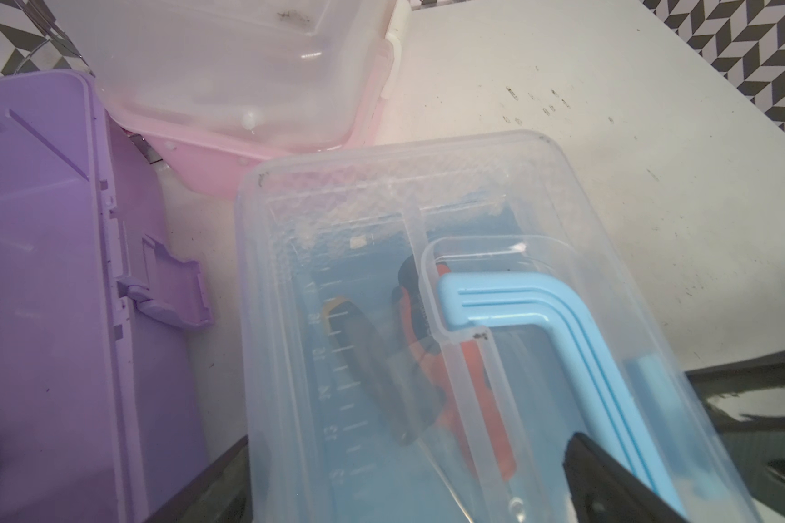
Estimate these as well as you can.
- fingertips to the purple plastic toolbox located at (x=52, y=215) along approach axis (centimeters): 16.3
- side shift to align with the purple plastic toolbox (centimeters; count right as positive): -26.3
